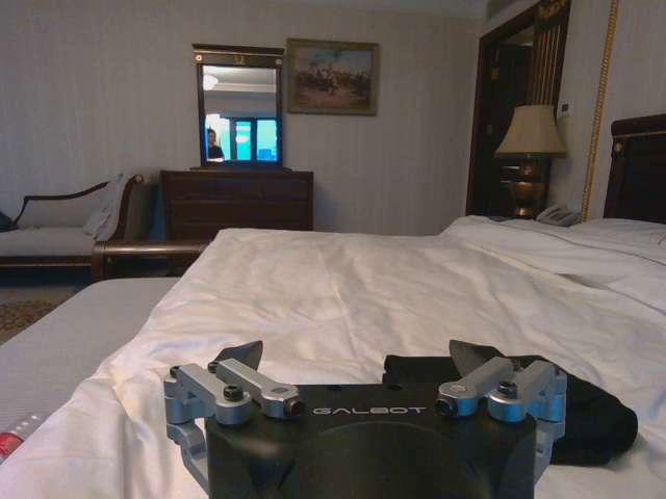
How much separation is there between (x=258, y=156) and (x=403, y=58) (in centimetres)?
156.5

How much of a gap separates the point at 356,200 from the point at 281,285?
9.578 ft

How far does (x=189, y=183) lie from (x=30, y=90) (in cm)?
152.3

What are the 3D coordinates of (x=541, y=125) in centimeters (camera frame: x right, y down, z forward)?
(127.1, -79.7, 252.1)

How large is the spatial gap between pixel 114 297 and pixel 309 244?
2.348 feet

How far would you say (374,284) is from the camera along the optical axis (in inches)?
40.91

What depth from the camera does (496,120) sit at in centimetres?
364.2

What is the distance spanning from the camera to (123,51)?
3287mm

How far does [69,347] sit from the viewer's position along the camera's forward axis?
3.466ft

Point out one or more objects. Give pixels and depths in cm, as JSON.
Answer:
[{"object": "black shirt", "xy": [588, 411], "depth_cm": 48.7}]

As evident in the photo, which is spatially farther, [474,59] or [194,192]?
[474,59]

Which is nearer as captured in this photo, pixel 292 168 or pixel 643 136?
pixel 643 136

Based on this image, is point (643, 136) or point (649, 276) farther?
point (643, 136)

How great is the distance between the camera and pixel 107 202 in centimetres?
298.7

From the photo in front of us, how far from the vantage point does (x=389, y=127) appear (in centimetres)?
377.6

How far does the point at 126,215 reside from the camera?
2.869 meters

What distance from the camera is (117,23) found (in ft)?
10.618

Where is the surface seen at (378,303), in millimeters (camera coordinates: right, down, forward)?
(92, 105, 886)
